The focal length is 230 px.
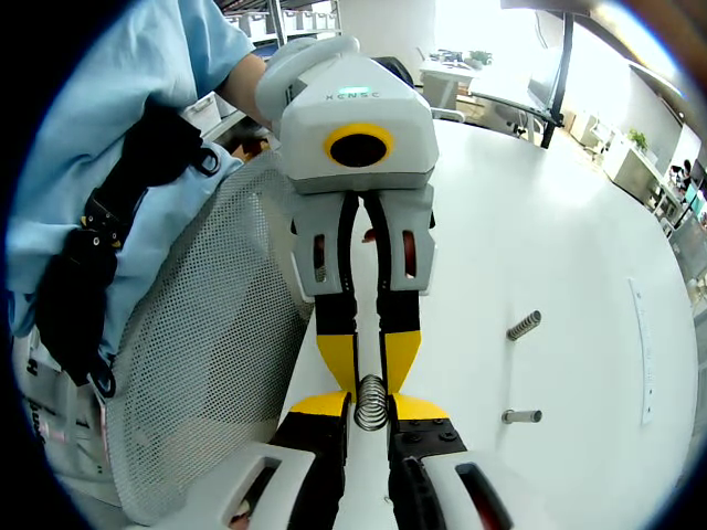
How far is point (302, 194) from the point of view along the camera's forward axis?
0.125 m

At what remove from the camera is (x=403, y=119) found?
0.221 ft

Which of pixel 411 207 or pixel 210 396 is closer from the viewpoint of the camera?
pixel 411 207

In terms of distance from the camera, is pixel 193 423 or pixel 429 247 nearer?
pixel 429 247

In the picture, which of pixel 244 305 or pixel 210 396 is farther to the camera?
pixel 244 305

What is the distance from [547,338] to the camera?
22.1 centimetres

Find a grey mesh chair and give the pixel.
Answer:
[211, 366]

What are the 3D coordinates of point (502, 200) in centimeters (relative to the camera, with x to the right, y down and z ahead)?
(24.2, -14.3, 34.3)

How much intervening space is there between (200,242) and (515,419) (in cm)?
35.7

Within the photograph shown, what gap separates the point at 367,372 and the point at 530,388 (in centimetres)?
19.1

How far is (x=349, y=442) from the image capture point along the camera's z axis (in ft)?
0.634

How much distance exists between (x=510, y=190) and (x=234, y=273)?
18.45 inches

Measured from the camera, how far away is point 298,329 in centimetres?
30.2

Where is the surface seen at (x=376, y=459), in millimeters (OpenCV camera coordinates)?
(12, 175, 182)

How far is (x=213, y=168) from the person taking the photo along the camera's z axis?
0.598ft

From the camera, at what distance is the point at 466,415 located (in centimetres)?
19.5

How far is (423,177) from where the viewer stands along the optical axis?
0.351 ft

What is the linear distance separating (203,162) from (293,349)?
25.1 cm
